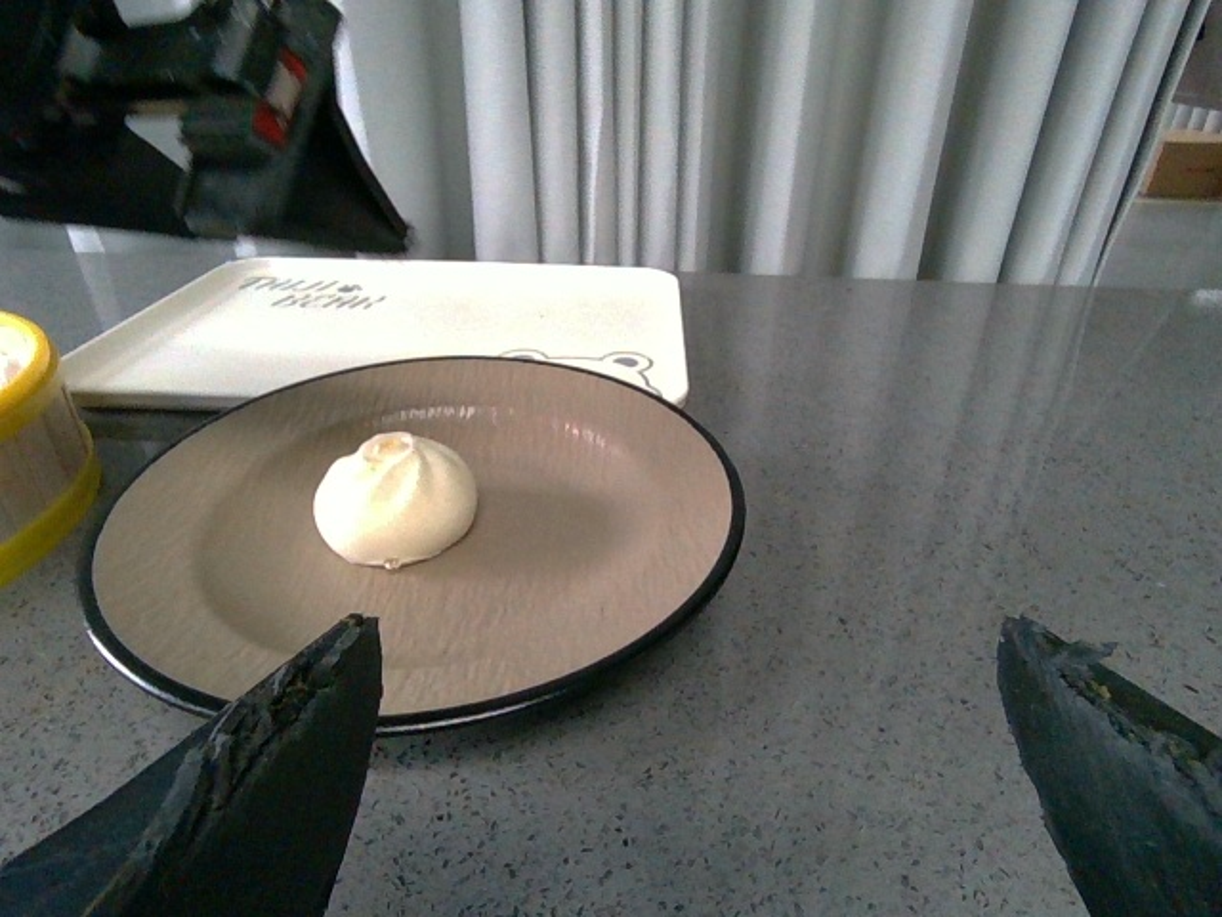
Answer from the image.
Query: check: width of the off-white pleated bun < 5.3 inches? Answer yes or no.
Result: yes
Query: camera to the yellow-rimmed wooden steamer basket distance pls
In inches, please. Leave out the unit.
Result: 12.2
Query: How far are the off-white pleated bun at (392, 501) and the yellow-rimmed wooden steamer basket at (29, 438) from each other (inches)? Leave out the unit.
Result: 6.7
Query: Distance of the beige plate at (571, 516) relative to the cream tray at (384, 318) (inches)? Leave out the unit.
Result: 13.3
